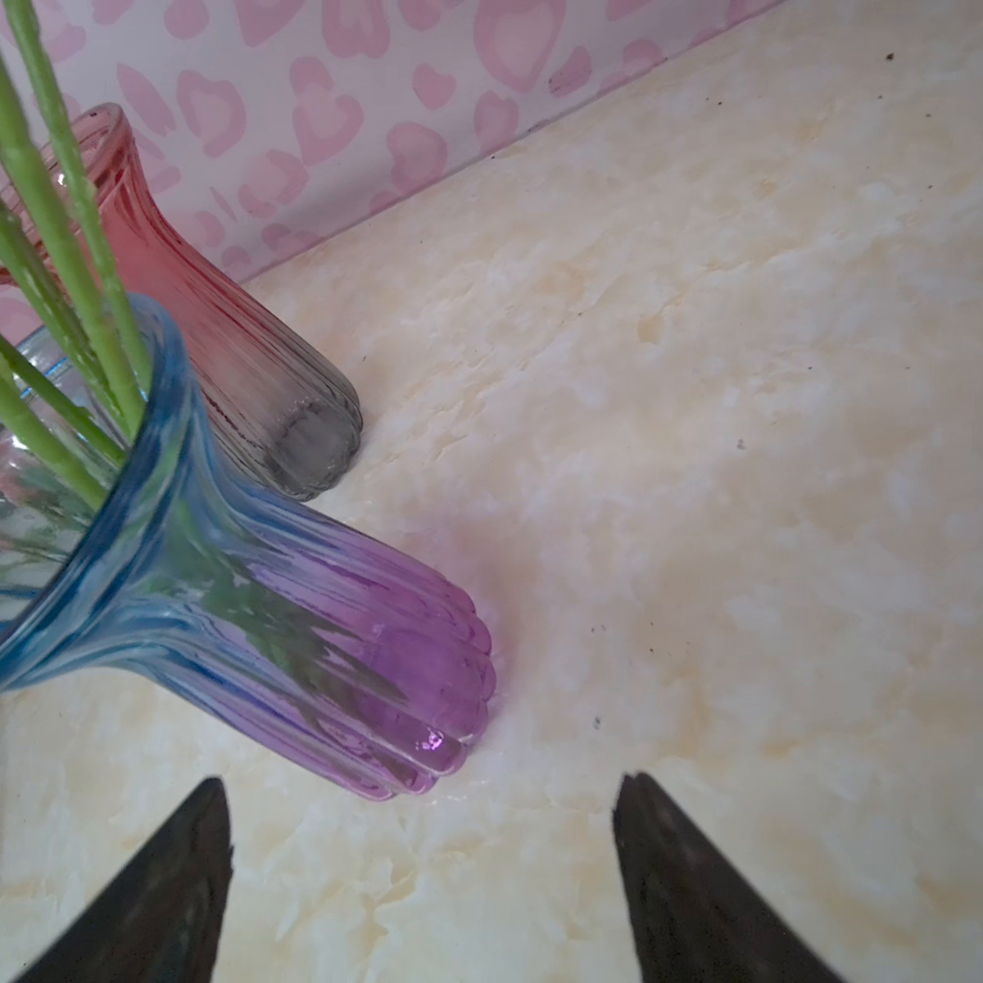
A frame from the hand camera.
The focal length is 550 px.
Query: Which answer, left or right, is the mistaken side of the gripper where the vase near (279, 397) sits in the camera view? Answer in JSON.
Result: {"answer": "right"}
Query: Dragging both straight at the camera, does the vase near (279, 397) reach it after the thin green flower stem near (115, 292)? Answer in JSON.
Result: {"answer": "yes"}
